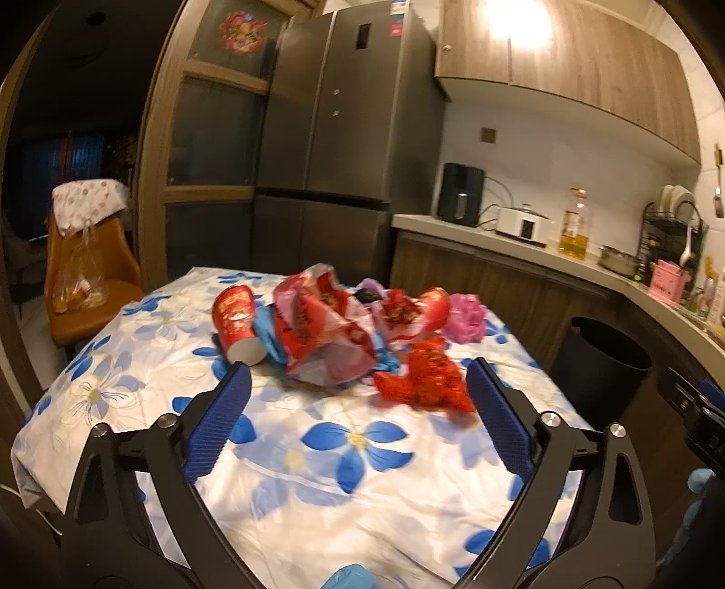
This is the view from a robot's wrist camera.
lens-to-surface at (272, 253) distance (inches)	50.9
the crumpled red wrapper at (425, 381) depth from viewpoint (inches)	11.2
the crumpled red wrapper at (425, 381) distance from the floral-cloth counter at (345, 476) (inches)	5.4
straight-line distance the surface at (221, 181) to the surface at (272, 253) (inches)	18.0
